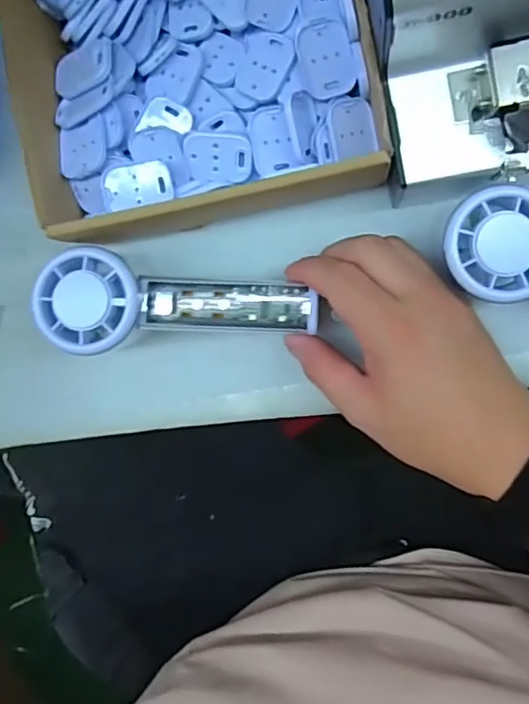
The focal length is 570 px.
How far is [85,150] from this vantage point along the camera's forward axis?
0.317 metres

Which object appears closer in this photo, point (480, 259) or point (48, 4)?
point (480, 259)

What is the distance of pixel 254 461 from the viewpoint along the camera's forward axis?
46.9 centimetres

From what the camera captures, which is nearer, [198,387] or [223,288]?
[223,288]

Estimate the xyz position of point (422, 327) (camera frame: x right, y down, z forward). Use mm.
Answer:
(74, -12, 262)

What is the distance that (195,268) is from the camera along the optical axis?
355mm

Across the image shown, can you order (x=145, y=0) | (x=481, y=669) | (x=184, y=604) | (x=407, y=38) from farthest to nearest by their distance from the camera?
(x=184, y=604)
(x=145, y=0)
(x=481, y=669)
(x=407, y=38)

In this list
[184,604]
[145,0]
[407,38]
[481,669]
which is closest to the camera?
[407,38]

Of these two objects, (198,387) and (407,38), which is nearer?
(407,38)

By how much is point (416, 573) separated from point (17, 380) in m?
0.284

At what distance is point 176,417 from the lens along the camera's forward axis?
0.370m

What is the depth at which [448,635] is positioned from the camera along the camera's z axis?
31.6cm

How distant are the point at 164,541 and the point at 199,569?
0.109ft

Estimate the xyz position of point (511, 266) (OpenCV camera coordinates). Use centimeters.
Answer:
(12.2, -4.2, 27.2)

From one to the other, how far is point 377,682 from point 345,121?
0.289 meters

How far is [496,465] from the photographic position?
0.896ft

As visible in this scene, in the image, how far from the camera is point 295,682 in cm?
29.7

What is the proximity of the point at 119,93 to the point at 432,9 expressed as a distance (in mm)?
189

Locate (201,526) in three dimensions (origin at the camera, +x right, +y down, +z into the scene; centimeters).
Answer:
(-4.6, 12.9, 44.9)

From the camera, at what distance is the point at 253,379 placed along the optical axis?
350 mm

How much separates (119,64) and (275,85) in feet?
0.299

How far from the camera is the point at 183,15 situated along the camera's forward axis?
1.068 feet

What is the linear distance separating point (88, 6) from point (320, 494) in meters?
0.407
